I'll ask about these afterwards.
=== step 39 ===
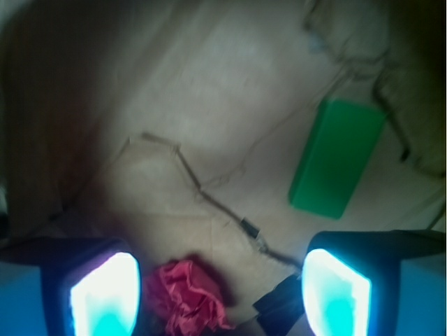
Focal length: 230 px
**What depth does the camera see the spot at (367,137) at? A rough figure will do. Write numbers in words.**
One hundred sixteen millimetres

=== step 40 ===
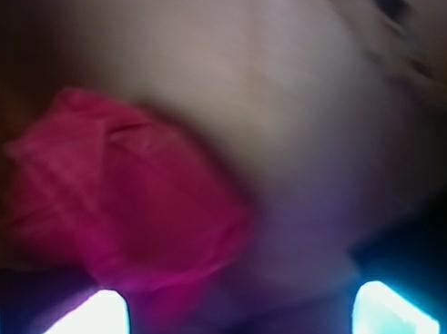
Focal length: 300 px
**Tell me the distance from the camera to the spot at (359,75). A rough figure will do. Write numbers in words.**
Ninety-eight millimetres

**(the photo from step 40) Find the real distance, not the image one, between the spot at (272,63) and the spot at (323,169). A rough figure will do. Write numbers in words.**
Thirty-nine millimetres

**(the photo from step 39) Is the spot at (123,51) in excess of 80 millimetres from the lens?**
Yes

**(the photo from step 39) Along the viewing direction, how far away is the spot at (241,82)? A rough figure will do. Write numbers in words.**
One hundred twenty-six millimetres

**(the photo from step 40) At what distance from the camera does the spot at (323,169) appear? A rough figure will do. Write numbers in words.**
One hundred millimetres

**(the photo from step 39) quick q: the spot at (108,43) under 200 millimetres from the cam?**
Yes

